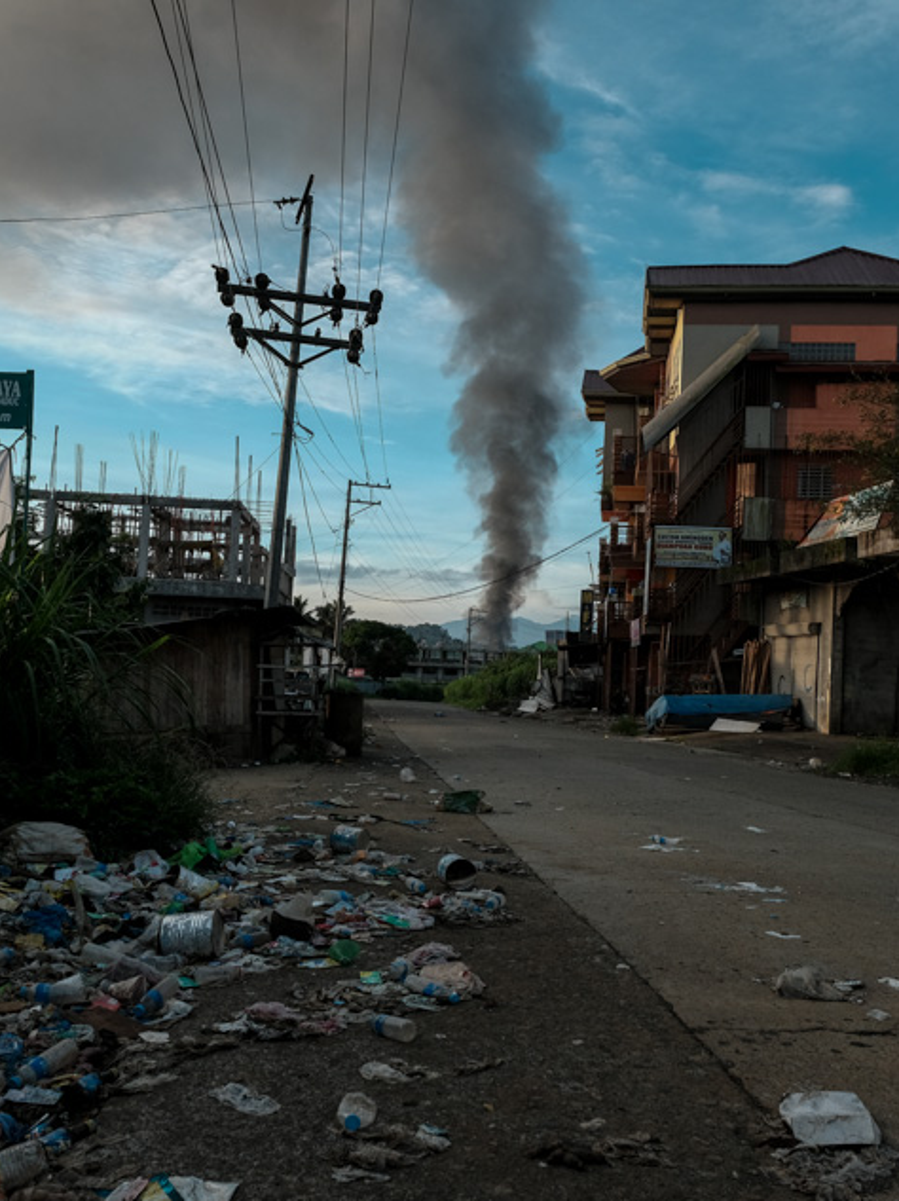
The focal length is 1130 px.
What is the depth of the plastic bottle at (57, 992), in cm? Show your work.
Edges: (21, 997), (85, 983)
True size ≈ 22.5 cm
Apparent size = √((85 - 21)² + (997 - 983)²) = 66 px
Distance from the camera = focal length × true size / apparent size = 1130 × 22.5 / 66 = 385.2 cm
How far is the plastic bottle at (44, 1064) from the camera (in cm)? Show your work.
Edges: (17, 1081), (79, 1045)
True size ≈ 20.3 cm
Apparent size = √((79 - 17)² + (1081 - 1045)²) = 72 px
Distance from the camera = focal length × true size / apparent size = 1130 × 20.3 / 72 = 318.6 cm
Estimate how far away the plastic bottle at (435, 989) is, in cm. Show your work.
Edges: (403, 980), (460, 1001)
True size ≈ 22.3 cm
Apparent size = √((460 - 403)² + (1001 - 980)²) = 61 px
Distance from the camera = focal length × true size / apparent size = 1130 × 22.3 / 61 = 413.1 cm
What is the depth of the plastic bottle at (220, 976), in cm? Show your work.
Edges: (190, 977), (244, 969)
True size ≈ 21.0 cm
Apparent size = √((244 - 190)² + (977 - 969)²) = 55 px
Distance from the camera = focal length × true size / apparent size = 1130 × 21.0 / 55 = 431.5 cm
